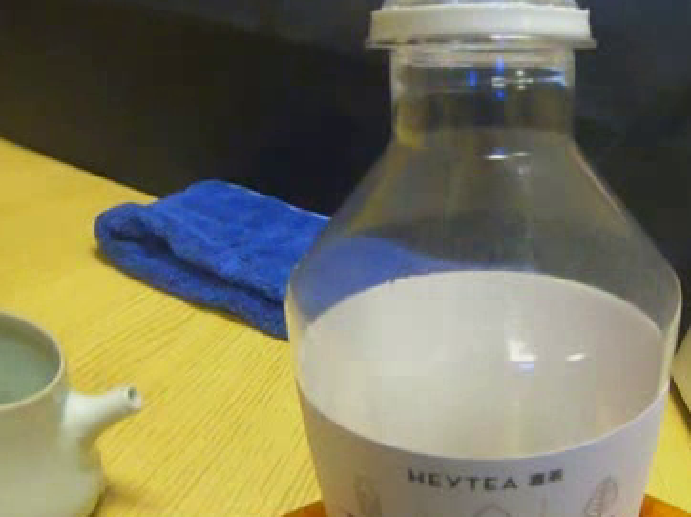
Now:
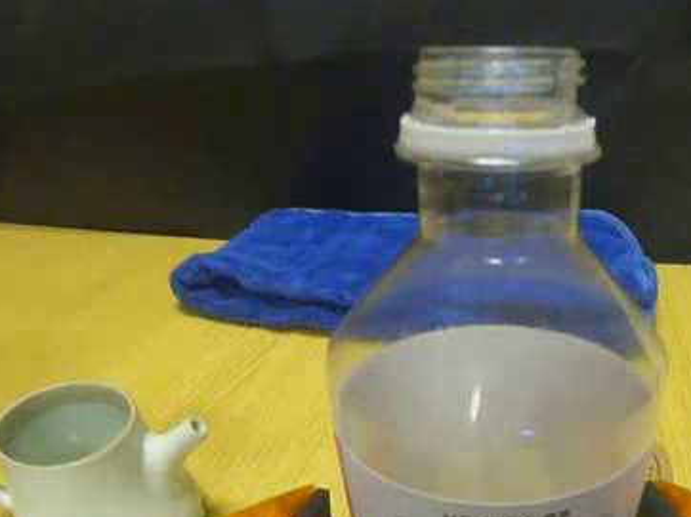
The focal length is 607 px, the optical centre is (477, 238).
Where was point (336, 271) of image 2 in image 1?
[274, 262]
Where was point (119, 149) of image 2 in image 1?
[77, 80]
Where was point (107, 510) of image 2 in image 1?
[5, 467]
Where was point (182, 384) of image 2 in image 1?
[87, 337]
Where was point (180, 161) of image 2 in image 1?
[134, 110]
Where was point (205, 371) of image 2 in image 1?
[114, 329]
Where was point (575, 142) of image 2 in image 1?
moved
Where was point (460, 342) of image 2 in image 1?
moved
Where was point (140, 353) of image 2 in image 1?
[46, 291]
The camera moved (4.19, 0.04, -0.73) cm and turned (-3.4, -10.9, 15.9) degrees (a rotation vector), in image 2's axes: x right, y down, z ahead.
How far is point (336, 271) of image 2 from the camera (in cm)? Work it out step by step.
Same point in image 1: (274, 262)
Lens distortion: too large to triangulate
Depth by eye ≈ 40.7 cm
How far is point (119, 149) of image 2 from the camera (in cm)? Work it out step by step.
Same point in image 1: (77, 80)
Lens distortion: too large to triangulate
Depth by eye ≈ 54.8 cm
